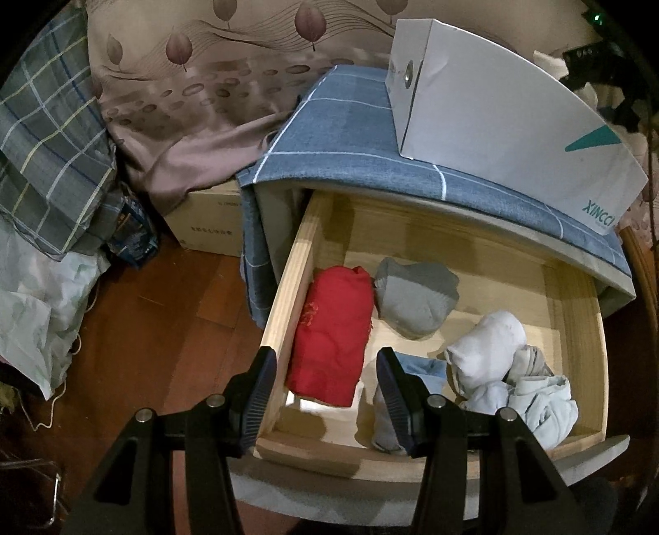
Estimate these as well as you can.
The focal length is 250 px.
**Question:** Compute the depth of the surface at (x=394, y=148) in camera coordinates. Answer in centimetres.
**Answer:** The camera is 18.0 cm from the surface at (x=394, y=148).

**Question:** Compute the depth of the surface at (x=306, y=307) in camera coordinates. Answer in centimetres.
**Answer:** The camera is 21.6 cm from the surface at (x=306, y=307).

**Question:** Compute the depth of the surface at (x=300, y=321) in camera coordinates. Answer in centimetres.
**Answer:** The camera is 21.1 cm from the surface at (x=300, y=321).

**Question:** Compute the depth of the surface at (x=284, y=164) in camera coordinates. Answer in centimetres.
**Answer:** The camera is 15.9 cm from the surface at (x=284, y=164).

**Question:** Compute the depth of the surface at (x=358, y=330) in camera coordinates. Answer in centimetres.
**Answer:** The camera is 21.1 cm from the surface at (x=358, y=330).

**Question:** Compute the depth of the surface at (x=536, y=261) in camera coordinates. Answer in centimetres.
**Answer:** The camera is 30.4 cm from the surface at (x=536, y=261).

